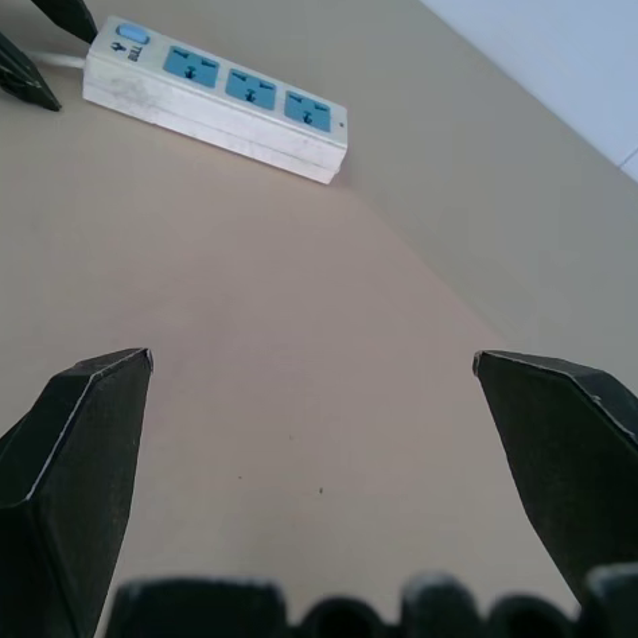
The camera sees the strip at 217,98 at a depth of 33 cm.
